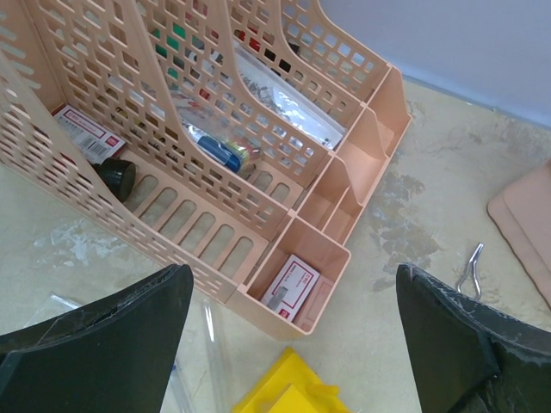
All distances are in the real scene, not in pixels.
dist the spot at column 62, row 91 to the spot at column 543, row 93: 26.8 inches.
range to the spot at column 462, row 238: 18.5 inches.
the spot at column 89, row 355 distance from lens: 3.3 inches.
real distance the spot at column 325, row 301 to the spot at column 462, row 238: 10.6 inches.
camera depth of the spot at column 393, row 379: 15.0 inches.
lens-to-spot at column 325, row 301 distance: 12.1 inches.
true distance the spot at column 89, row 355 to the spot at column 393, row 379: 14.6 inches.
